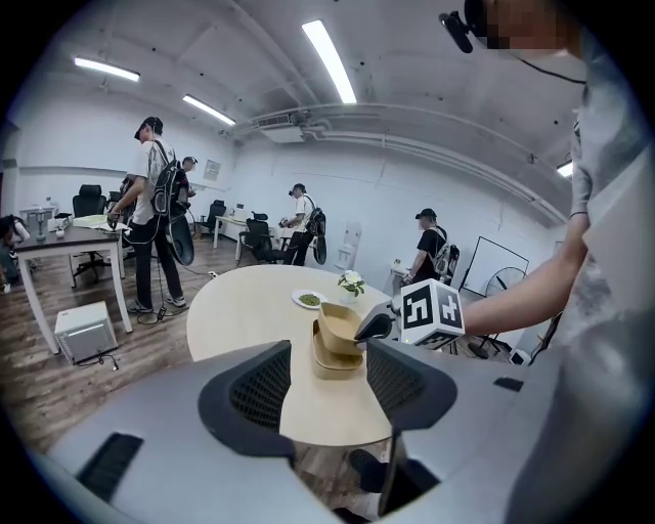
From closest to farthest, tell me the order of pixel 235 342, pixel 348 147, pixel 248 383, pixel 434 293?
pixel 248 383 → pixel 434 293 → pixel 235 342 → pixel 348 147

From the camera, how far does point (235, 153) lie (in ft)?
13.364

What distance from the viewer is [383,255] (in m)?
2.822

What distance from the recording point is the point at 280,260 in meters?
2.675

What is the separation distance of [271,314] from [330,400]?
0.318m

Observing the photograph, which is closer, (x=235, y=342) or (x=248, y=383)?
(x=248, y=383)

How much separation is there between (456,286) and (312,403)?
10.490 feet

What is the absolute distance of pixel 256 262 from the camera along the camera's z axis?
2.983m

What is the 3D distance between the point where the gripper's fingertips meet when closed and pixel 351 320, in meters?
0.349

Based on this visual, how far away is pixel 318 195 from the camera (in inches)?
126.06

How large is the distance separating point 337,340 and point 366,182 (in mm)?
3174

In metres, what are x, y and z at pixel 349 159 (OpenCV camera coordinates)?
(0.474, -2.206, 2.894)

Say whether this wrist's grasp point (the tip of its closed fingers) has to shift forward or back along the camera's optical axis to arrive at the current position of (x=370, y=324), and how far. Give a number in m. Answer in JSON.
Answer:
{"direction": "forward", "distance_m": 0.175}

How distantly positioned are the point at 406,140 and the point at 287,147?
2.920 m

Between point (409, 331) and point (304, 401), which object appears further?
point (304, 401)

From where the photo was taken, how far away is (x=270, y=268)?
89.4cm

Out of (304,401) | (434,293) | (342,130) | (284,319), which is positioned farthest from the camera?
(342,130)

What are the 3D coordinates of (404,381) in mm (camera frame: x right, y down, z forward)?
(44, 67, 69)

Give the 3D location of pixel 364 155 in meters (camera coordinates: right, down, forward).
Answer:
(0.781, -2.242, 2.771)

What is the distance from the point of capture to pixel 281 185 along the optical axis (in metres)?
3.529

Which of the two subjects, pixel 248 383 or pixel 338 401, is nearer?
pixel 248 383

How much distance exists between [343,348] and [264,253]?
2515mm

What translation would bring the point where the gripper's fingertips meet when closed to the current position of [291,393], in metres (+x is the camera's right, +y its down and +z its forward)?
(-0.078, 0.203, 0.136)

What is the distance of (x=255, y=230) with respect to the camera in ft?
8.149

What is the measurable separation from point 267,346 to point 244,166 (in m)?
5.579

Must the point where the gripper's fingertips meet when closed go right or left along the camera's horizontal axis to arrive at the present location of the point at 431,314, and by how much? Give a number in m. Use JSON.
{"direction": "right", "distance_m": 0.117}

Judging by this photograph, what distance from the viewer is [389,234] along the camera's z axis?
275.1 cm
